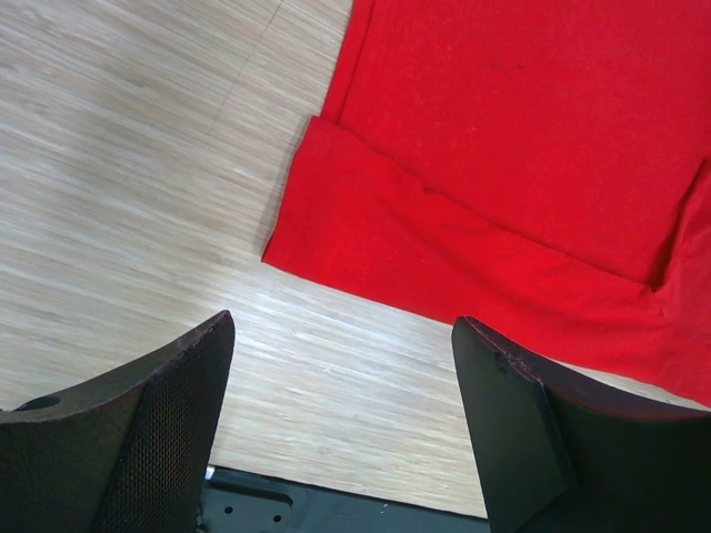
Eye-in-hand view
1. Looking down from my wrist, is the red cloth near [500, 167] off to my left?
no
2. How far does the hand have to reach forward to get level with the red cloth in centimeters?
About 21.2 cm, forward only.
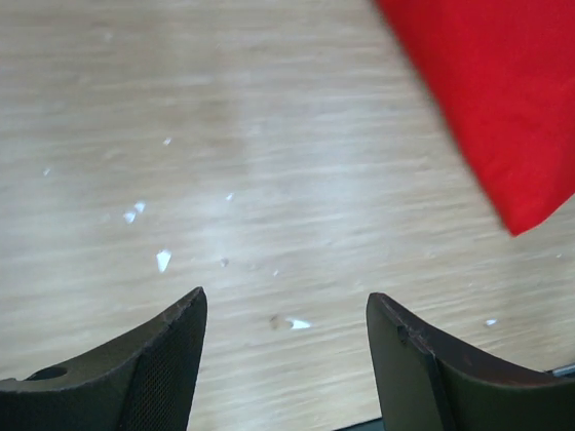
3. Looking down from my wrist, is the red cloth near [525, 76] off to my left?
no
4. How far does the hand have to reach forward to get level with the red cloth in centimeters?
About 22.4 cm, forward only.
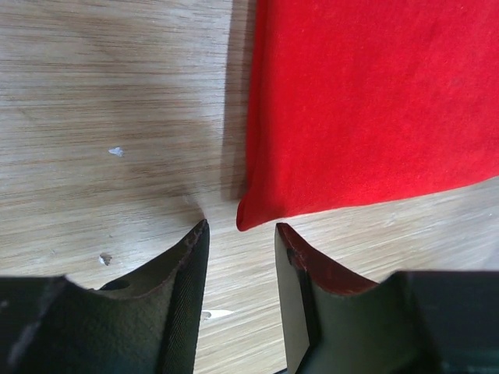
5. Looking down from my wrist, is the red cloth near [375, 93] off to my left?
no
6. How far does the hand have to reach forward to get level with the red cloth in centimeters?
About 3.0 cm, forward only.
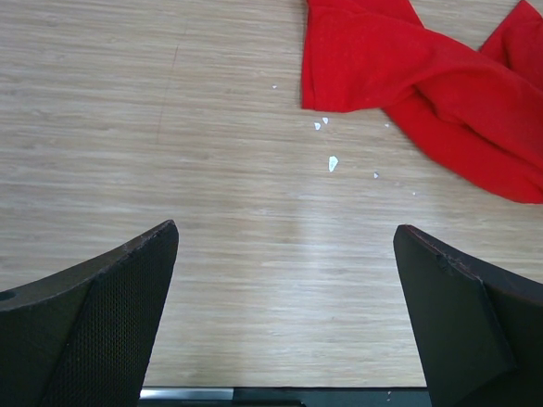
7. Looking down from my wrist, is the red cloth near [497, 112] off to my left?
no
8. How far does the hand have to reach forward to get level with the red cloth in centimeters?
About 20.1 cm, forward only.
